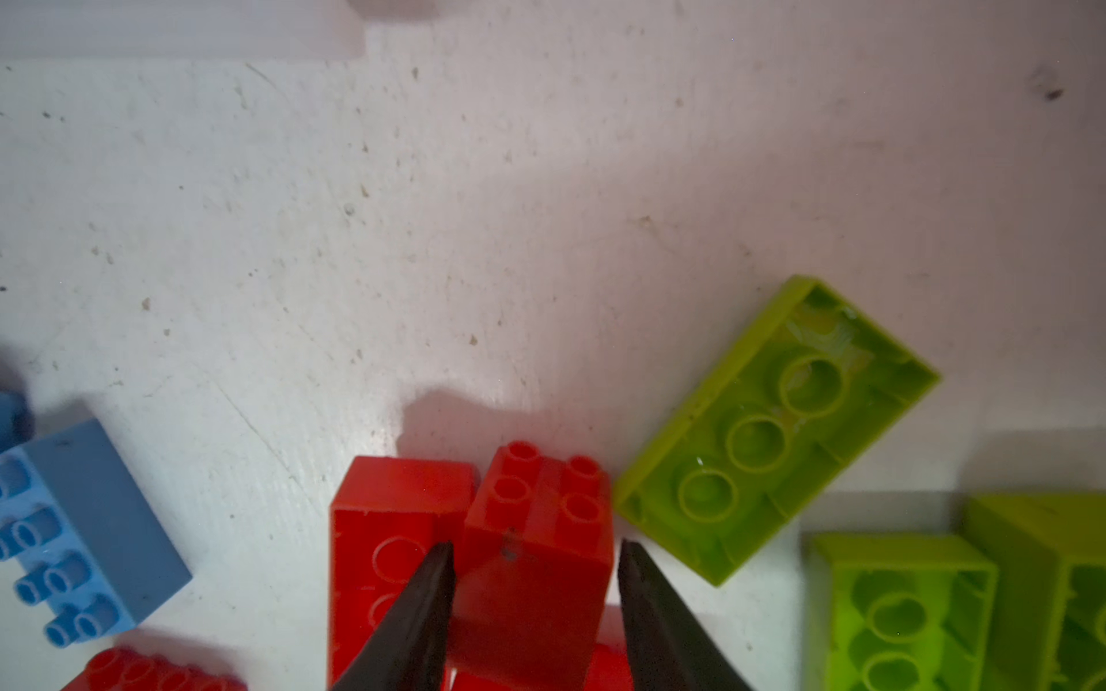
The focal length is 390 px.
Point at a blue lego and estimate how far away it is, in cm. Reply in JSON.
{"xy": [86, 538], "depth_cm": 12.0}
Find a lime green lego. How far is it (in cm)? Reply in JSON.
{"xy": [815, 380], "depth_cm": 8.4}
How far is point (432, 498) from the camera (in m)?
0.097
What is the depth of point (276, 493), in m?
0.127
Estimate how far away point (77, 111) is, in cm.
10.6
